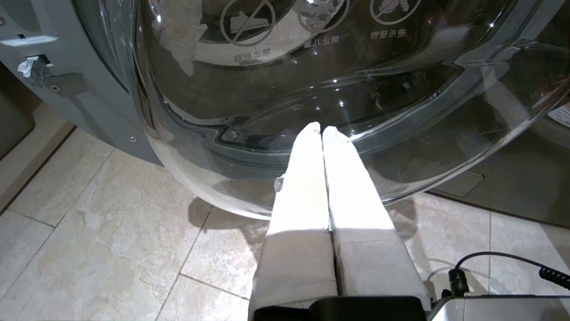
Less than 200 centimetres from the camera: is that where the tiled floor @ (x=100, y=233) is? Return a boolean. true
Find the depth of the spot at (x=445, y=246). Answer in cm. about 79.5 centimetres
how far apart the tiled floor @ (x=100, y=233) and the spot at (x=13, y=299)
Answer in cm. about 18.8 centimetres
How far off is the spot at (x=155, y=303) from the spot at (x=9, y=156) (cm)? about 51.3 centimetres
The spot at (x=155, y=303) is how far from the camera (cm)? about 63.9 centimetres
how far away is the spot at (x=9, y=156) from the camera in this shot
Answer in cm. about 77.7 centimetres
Depth of the spot at (x=13, y=299) from the viewer (cm)? about 65.1 centimetres
